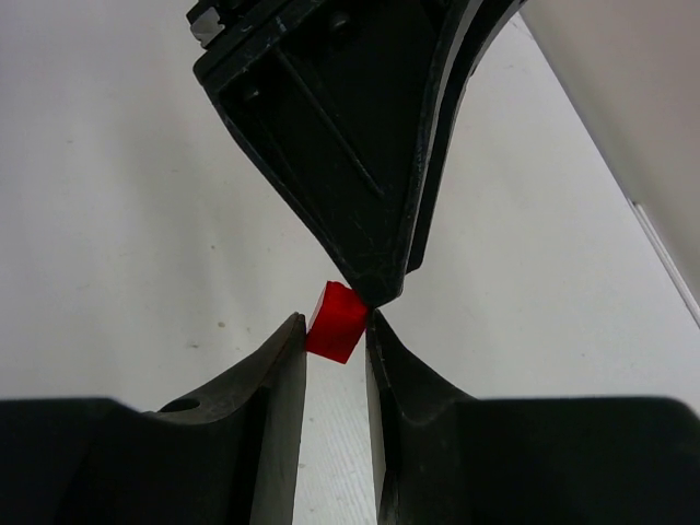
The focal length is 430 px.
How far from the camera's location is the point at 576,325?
0.44m

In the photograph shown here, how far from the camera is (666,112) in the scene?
0.49 metres

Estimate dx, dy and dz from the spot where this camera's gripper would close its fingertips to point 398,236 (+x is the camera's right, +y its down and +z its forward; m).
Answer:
(0.019, -0.028, -0.021)

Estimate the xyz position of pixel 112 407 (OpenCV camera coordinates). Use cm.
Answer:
(-2.0, 1.2, 3.6)

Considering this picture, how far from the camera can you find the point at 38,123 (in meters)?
0.39

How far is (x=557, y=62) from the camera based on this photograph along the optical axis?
1.948 ft

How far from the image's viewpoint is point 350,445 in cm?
34.8

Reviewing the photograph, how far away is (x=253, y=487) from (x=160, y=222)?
1.164 ft

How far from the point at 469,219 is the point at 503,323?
0.371 ft

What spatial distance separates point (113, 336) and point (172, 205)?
4.87 inches

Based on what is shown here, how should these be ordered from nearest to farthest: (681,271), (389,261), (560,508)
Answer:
(560,508) < (389,261) < (681,271)

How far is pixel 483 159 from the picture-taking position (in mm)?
490

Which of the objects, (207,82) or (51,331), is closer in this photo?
(207,82)

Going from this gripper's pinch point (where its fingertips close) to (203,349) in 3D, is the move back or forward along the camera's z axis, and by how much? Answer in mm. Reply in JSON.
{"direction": "forward", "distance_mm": 201}

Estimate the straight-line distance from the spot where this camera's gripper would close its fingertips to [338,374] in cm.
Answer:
22.9

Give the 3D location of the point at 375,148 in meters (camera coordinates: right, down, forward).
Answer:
(0.007, -0.033, 0.120)

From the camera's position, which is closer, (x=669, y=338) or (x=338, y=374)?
(x=338, y=374)

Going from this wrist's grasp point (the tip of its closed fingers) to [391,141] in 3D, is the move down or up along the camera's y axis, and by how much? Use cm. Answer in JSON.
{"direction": "up", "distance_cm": 5.3}

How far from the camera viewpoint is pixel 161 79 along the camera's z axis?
433 millimetres

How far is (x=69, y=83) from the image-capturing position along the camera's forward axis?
408 millimetres

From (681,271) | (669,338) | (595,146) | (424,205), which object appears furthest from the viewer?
(595,146)

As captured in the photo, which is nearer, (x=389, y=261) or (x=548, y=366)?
(x=389, y=261)

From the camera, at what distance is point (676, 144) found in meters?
0.49

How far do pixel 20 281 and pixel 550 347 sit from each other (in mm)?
470

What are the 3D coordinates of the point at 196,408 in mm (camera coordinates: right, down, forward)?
(-25, 23, 70)

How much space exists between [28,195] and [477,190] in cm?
42.6
